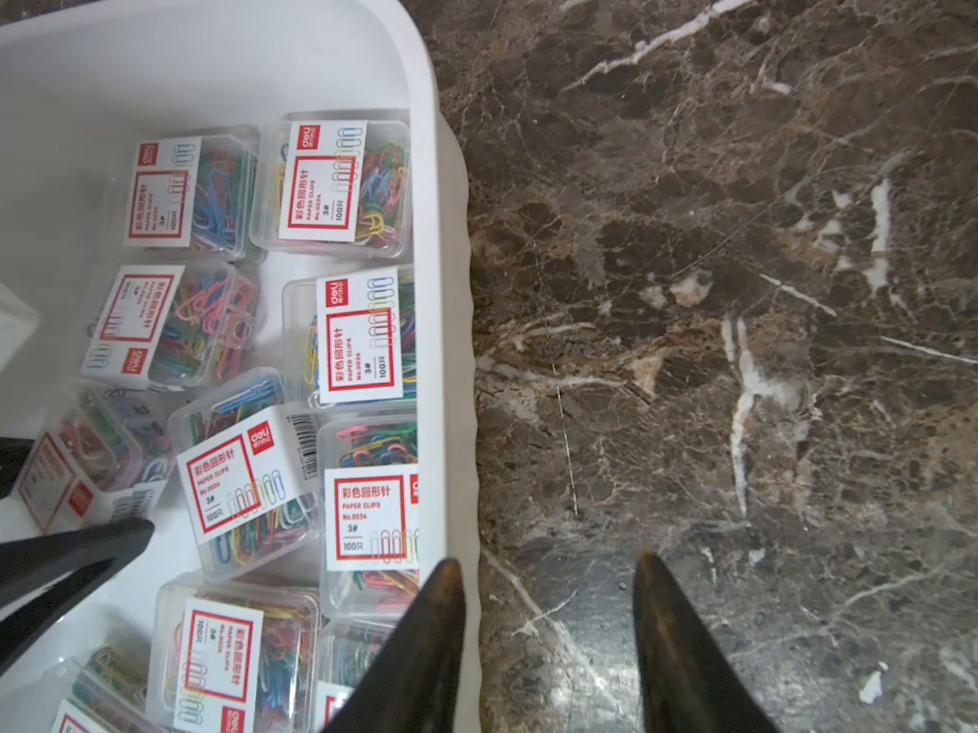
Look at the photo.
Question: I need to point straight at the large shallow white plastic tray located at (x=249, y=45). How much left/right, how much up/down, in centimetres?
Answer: left: 11.1, up: 10.1

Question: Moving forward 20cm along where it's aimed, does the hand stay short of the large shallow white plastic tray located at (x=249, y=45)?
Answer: No.

